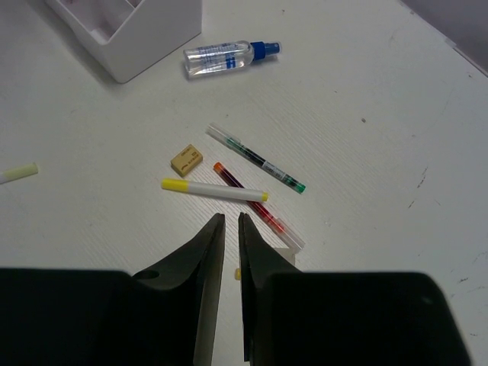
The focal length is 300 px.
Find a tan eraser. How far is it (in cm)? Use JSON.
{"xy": [184, 163], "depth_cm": 35.0}
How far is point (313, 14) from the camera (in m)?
0.454
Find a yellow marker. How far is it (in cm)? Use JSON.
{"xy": [173, 184], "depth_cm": 34.5}
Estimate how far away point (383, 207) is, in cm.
37.6
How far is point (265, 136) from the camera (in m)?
0.385
